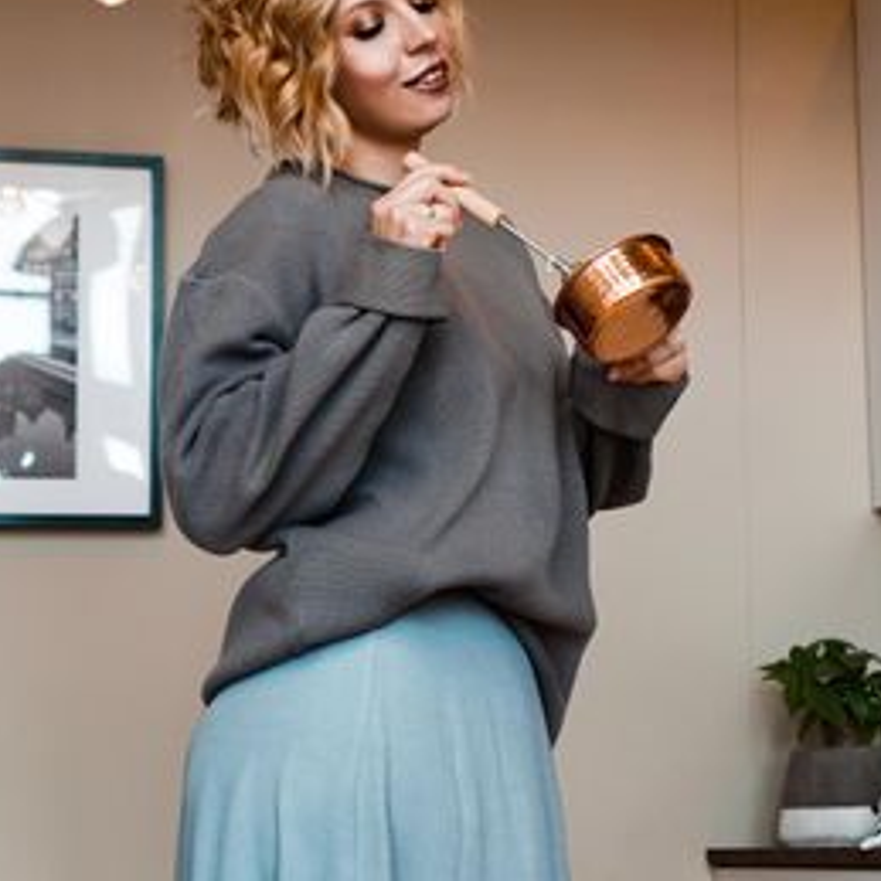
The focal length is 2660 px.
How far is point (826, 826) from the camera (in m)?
3.859
